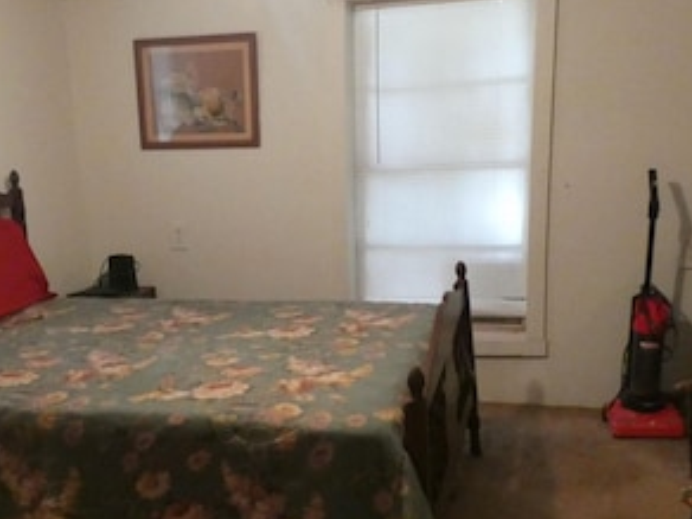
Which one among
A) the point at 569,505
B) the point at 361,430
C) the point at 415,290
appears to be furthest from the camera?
the point at 415,290

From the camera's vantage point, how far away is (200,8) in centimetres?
455

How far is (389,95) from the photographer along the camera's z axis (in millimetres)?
4587

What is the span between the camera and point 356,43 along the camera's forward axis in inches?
179

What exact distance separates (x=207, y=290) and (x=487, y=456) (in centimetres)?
179

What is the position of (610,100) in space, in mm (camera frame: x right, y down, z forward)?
(1161, -692, 4262)

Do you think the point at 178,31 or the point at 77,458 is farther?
the point at 178,31

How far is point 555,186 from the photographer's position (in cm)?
436

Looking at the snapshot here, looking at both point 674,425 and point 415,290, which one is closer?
point 674,425

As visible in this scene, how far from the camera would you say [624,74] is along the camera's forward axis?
424cm

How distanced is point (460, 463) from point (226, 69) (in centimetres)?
228

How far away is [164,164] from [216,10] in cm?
82

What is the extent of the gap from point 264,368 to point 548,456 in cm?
160

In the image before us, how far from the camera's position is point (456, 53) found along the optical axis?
4.49 meters

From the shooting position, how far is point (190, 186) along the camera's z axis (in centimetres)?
472

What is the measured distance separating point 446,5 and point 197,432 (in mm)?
2815

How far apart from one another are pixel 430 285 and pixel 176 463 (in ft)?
8.47

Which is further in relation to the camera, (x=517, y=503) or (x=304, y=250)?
(x=304, y=250)

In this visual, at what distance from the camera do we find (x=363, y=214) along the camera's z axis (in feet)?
15.5

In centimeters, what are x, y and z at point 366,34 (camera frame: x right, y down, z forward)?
(8, -109, 454)

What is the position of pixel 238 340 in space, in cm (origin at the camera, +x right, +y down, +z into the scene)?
(-39, 29, 320)

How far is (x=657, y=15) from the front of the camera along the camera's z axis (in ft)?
13.7

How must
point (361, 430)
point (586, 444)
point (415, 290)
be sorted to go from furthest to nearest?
point (415, 290) > point (586, 444) > point (361, 430)
